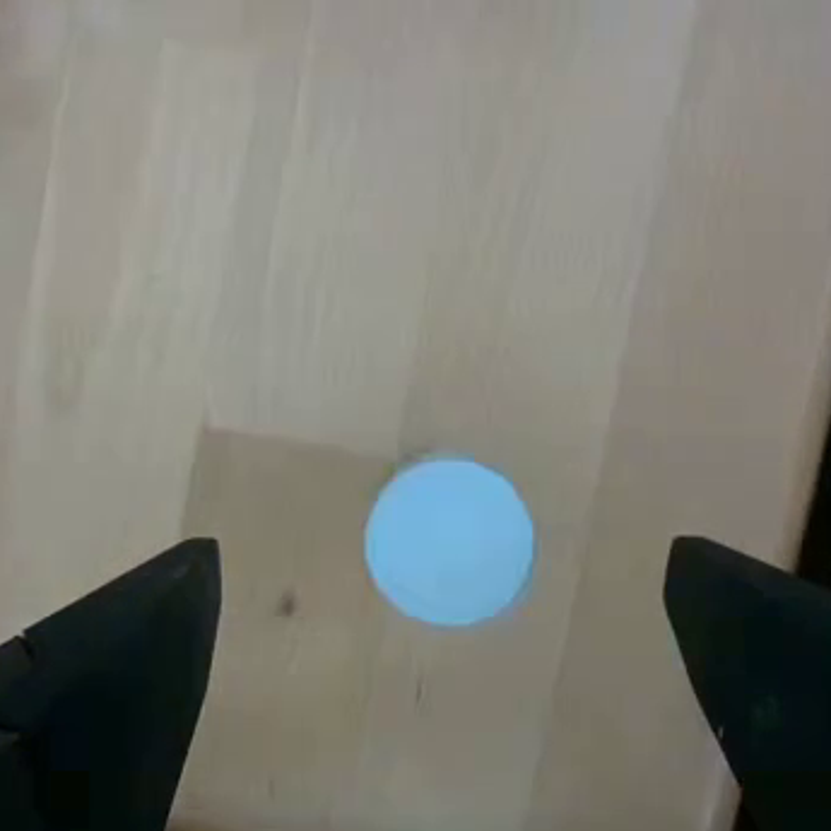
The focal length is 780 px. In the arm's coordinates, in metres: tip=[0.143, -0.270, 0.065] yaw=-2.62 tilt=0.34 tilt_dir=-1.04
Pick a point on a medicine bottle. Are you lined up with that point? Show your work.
Medicine bottle: at (449, 535)
Spot straight below the gripper: (432, 563)
Offset right in the image ≈ 0.002 m
Offset up in the image ≈ 0.004 m
Image right, in the arm's axes = (cos(yaw), sin(yaw)) = (cos(-2.62), sin(-2.62)) = (-0.867, -0.498)
Image up, in the arm's axes = (-sin(yaw), cos(yaw)) = (0.498, -0.867)
Move = offset right × image right + offset up × image up = 0.002 × (-0.867, -0.498) + 0.004 × (0.498, -0.867) = (0.000, -0.004) m
Goal = tip + move = (0.143, -0.270) + (0.000, -0.004) = (0.143, -0.274) m
Length of the move = √(0.000² + (-0.004)²) = 0.004 m
Lined up (within 0.02 m)? 0.004 < 0.02, so yes
